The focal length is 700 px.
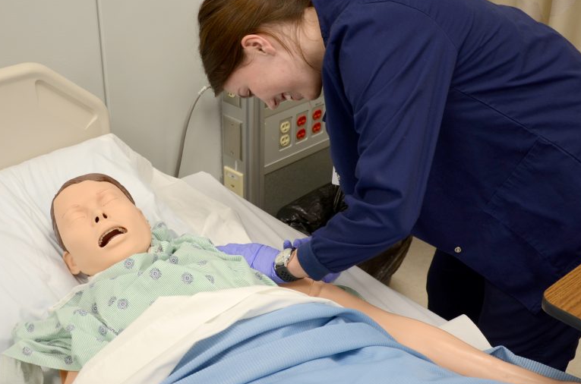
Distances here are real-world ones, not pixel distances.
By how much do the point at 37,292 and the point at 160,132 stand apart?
2.99ft

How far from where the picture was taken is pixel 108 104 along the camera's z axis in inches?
88.5

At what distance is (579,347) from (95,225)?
1.75 m

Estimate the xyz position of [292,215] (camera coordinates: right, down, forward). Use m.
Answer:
(0.01, 0.08, 2.56)

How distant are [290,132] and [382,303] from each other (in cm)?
98

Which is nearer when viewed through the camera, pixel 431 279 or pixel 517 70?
pixel 517 70

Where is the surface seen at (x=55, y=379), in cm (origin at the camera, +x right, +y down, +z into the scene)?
(-52, 42, 155)

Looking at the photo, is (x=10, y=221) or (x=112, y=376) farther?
(x=10, y=221)

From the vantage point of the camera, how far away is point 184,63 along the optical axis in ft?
7.90

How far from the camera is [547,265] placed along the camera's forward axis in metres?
1.55

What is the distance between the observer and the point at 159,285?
1.52 metres

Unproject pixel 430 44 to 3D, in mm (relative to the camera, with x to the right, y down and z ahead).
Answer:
(252, -266, 1257)

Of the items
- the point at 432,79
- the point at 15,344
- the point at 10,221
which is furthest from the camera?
the point at 10,221

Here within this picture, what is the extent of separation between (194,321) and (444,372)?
48 cm

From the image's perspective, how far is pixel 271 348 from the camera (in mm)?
1274

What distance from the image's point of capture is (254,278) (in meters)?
1.59

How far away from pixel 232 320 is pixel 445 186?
0.56 m

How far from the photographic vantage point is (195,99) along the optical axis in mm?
2408

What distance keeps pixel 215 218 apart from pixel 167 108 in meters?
0.55

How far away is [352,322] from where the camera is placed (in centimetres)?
144

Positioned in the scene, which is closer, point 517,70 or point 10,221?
point 517,70

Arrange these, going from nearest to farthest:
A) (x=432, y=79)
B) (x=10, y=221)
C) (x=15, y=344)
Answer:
(x=432, y=79), (x=15, y=344), (x=10, y=221)

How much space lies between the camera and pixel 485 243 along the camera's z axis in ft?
5.19
